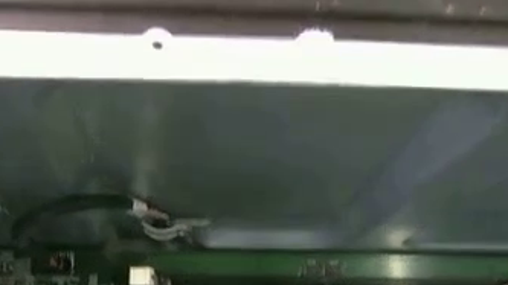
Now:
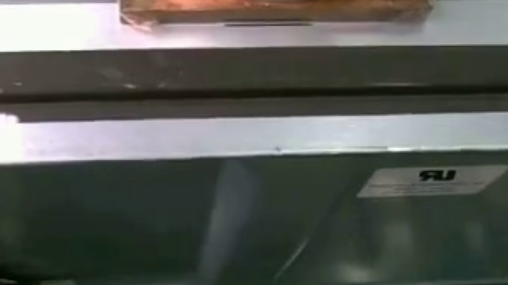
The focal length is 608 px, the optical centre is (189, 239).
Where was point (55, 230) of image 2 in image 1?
[238, 166]
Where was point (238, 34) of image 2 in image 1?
out of view
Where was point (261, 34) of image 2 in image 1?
out of view
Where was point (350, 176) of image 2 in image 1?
out of view
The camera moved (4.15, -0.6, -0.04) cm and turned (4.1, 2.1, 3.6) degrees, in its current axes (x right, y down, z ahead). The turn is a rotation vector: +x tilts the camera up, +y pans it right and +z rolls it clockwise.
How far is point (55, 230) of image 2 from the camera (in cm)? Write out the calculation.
In image 1: (238, 166)
Lens distortion: small
Corrected for the turn = (238, 166) rotated by (-4.1, -2.1, -3.6) degrees = (212, 208)
Parallax in x = 212 - 55 = 157 px
Pixels from centre = 212 - 189 = 23 px
Depth = (focal length * move right - pixels from centre * move ahead) / parallax = (608 * 4.15 - 23 * (-0.04)) / 157 = (2523.2 - (-0.92)) / 157 = 2524.12 / 157 = 16.1 cm
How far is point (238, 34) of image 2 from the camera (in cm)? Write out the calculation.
In image 1: out of view, so can't triangulate
Depth ~ 30.1 cm
